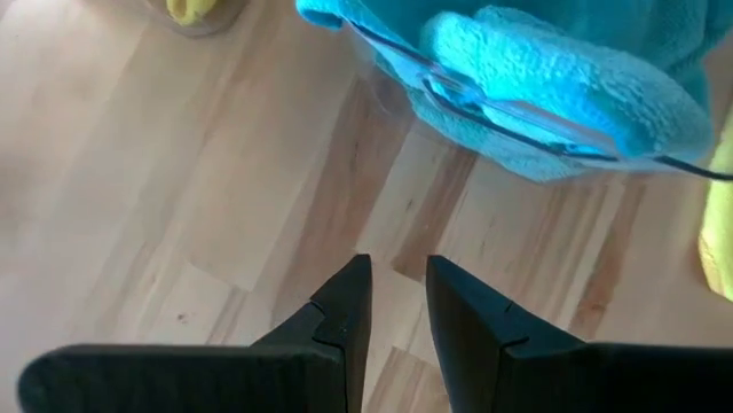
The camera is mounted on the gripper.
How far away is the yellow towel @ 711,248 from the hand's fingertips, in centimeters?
20.5 centimetres
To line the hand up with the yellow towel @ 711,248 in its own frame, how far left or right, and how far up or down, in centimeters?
right by 18.1 centimetres, down by 3.5 centimetres
